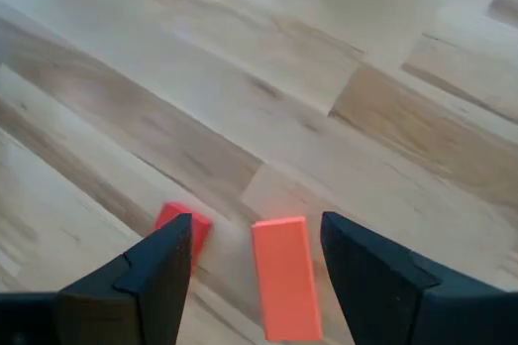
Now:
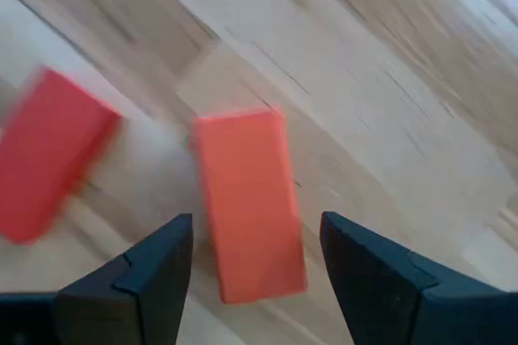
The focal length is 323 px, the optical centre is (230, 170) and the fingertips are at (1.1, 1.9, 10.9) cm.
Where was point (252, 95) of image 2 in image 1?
[292, 196]
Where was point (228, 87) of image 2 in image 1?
[275, 193]
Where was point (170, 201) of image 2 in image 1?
[247, 279]
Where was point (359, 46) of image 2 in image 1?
[361, 149]
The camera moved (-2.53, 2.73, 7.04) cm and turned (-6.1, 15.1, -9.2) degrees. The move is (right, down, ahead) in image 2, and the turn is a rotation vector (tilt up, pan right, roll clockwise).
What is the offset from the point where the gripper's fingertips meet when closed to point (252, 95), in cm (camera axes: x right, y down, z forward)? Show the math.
In image 1: (292, 196)
Lens distortion: small
Corrected for the turn = (292, 196) rotated by (6.1, -15.1, 9.2) degrees = (204, 164)
Shift in y = 164 - 95 = 69 px
Pixels from centre = 164 - 170 = -6 px
Depth = (focal length · move down - pixels from centre · move ahead) / shift = (323 · 2.73 - (-6) · 7.04) / 69 = (881.79 - (-42.24)) / 69 = 924.03 / 69 = 13.4 cm
Right of the camera = (x - centre x) · depth / focal length = (252 - 230) · 13.4 / 323 = 0.9 cm
Down from the camera = (y - centre y) · depth / focal length = (95 - 170) · 13.4 / 323 = -3.1 cm
From the fingertips = (right, down, depth) - fingertips = (0.9, -3.1, 13.4) - (1.1, 1.9, 10.9) = (-0.2, -5.0, 2.5) cm
Between the fingers? no
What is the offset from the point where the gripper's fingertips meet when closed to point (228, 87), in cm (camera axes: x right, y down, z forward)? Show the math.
In image 1: (275, 193)
Lens distortion: small
Corrected for the turn = (275, 193) rotated by (6.1, -15.1, 9.2) degrees = (188, 159)
Shift in y = 159 - 87 = 72 px
Pixels from centre = 159 - 170 = -11 px
Depth = (focal length · move down - pixels from centre · move ahead) / shift = (323 · 2.73 - (-11) · 7.04) / 72 = (881.79 - (-77.44)) / 72 = 959.23 / 72 = 13.3 cm
Right of the camera = (x - centre x) · depth / focal length = (228 - 230) · 13.3 / 323 = -0.1 cm
Down from the camera = (y - centre y) · depth / focal length = (87 - 170) · 13.3 / 323 = -3.4 cm
From the fingertips = (right, down, depth) - fingertips = (-0.1, -3.4, 13.3) - (1.1, 1.9, 10.9) = (-1.2, -5.3, 2.4) cm
Between the fingers? no
